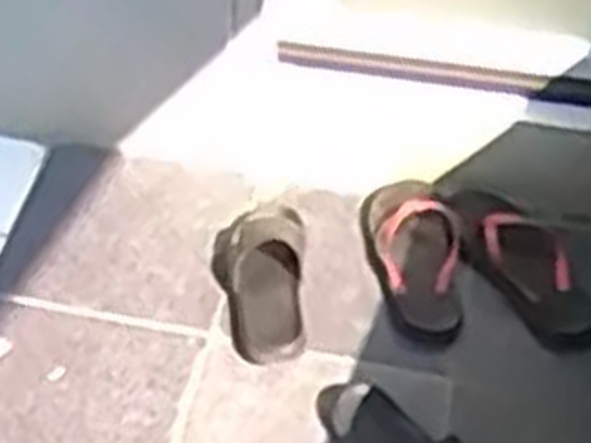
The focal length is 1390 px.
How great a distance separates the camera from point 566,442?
1661 mm

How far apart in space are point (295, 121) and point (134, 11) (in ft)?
0.856

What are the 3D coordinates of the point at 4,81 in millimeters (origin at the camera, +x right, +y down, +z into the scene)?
(-410, -197, 1955)

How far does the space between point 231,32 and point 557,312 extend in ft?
1.772

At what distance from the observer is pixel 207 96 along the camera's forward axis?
189.4cm

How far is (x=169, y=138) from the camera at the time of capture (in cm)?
194.2

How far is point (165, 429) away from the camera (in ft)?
5.235

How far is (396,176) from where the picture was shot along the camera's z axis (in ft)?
6.174

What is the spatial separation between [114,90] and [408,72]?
1.330 feet

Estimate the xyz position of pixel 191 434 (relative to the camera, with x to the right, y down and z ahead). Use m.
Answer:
(-0.119, 0.242, 1.592)

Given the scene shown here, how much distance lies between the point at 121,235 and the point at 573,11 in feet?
2.263

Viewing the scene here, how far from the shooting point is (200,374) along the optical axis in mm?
1652

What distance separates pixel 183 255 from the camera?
179.8 centimetres

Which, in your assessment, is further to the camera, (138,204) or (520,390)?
(138,204)

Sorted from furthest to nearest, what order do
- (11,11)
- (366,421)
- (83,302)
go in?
(11,11)
(83,302)
(366,421)

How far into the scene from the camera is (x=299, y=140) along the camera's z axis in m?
1.892

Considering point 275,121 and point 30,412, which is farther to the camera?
point 275,121

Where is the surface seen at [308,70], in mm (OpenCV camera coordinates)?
(17, -200, 1836)

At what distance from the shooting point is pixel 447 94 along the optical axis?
70.63 inches

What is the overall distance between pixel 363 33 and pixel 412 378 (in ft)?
1.477

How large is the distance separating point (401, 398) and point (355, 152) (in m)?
0.383

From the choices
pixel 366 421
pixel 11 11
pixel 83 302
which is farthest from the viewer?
pixel 11 11
